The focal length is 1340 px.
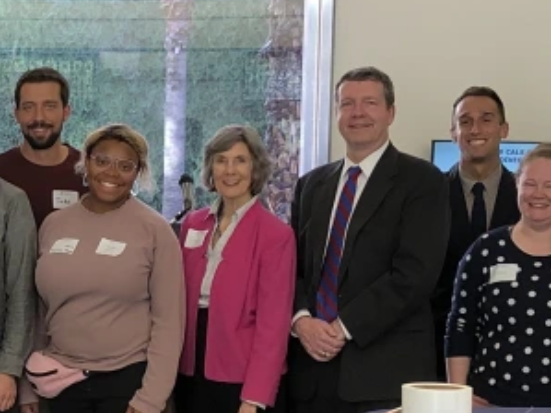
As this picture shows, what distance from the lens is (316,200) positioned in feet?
12.6

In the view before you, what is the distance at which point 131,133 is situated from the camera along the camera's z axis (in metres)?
3.56

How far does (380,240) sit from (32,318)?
946mm

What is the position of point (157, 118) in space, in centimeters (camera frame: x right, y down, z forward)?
(-51, -38, 583)

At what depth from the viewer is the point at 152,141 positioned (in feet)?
19.1

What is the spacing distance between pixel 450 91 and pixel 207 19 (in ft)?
3.41

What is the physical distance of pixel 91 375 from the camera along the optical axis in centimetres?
352

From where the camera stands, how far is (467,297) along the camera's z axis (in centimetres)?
356

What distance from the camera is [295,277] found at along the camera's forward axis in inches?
145

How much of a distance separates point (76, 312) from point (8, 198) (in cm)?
37

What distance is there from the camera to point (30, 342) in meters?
3.61

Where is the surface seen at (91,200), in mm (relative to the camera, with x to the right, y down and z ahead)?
(-488, -18, 3586)

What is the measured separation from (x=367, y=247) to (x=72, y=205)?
79 centimetres

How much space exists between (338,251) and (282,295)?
0.72 feet

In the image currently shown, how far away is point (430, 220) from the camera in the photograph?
369 cm

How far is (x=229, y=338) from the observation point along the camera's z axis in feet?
11.8

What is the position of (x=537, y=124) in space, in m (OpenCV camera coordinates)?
(1.03, -0.33, 5.86)
